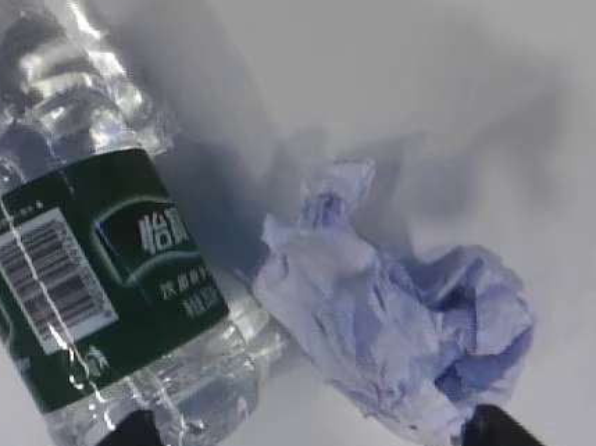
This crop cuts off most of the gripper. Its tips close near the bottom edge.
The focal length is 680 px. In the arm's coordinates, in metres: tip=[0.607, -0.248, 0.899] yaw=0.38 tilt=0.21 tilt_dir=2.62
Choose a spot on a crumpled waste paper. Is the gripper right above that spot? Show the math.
Crumpled waste paper: at (402, 325)
Going straight down, the gripper lands at: (326, 346)
Error right in the image ≈ 0.018 m
Error up in the image ≈ 0.004 m
Image right, in the arm's axes = (cos(yaw), sin(yaw)) = (cos(0.38), sin(0.38)) = (0.929, 0.371)
Image up, in the arm's axes = (-sin(yaw), cos(yaw)) = (-0.371, 0.929)
Move = error right × image right + error up × image up = 0.018 × (0.929, 0.371) + 0.004 × (-0.371, 0.929) = (0.015, 0.010) m
Target = tip + move = (0.607, -0.248) + (0.015, 0.010) = (0.622, -0.238) m
Distance to move = √(0.015² + 0.010²) = 0.018 m
Lined up (within 0.02 m)? 0.018 < 0.02, so yes
